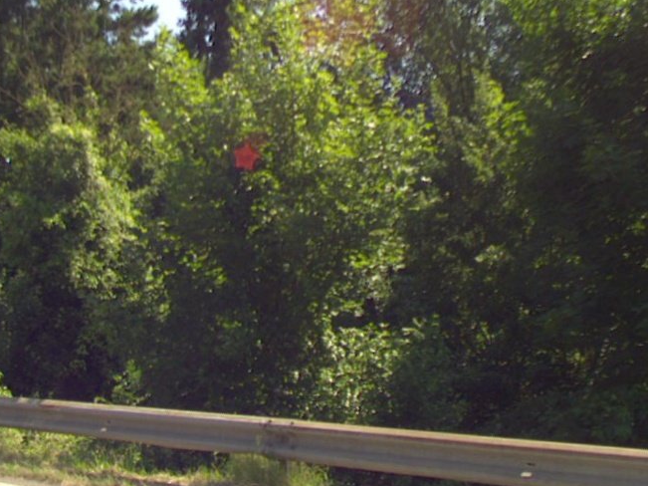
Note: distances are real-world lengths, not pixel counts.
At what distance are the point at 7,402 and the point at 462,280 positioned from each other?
10.5 meters

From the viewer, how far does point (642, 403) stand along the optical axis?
39.4 ft

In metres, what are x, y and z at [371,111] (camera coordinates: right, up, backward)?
(0.57, 1.65, -13.27)

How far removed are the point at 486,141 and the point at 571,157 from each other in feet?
16.5

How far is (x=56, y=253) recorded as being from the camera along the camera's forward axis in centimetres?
1920

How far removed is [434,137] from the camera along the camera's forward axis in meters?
13.1

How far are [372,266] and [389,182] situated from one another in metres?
1.07

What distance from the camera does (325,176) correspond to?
13183mm

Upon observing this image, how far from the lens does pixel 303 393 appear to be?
1302cm

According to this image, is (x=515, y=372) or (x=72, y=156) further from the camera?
(x=72, y=156)

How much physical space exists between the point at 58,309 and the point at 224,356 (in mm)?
8419

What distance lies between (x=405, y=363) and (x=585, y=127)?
10.7 feet

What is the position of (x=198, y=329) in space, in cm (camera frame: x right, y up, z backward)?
(-175, -117, -1378)

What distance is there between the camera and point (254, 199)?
13.6 meters

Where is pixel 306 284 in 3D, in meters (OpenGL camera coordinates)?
(-0.25, -0.52, -12.98)

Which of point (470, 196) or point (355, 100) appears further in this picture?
point (470, 196)

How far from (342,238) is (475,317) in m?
4.31

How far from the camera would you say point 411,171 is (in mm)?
12383

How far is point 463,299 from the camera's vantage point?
57.9 feet

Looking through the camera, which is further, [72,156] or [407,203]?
[72,156]

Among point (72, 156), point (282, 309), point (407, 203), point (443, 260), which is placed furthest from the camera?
point (72, 156)

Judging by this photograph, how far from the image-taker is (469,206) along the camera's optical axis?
17626 mm

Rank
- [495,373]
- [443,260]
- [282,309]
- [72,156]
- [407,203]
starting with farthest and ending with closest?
[72,156]
[443,260]
[495,373]
[282,309]
[407,203]
